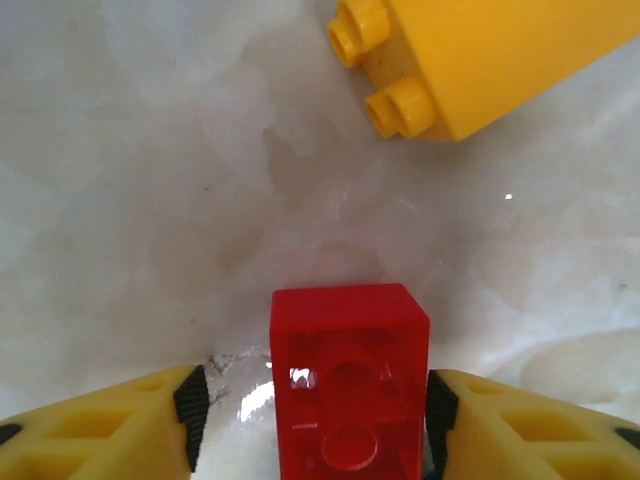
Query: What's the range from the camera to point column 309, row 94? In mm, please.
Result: It's 87 mm away.
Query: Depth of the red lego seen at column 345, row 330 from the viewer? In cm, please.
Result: I'd say 7.7 cm.
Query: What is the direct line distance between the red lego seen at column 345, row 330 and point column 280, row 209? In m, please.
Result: Roughly 0.033 m.
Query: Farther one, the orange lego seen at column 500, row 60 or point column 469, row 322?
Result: Point column 469, row 322 is further away.
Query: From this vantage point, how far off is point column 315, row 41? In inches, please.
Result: Depth: 3.3 in.
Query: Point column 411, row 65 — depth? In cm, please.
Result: That's 6.0 cm.
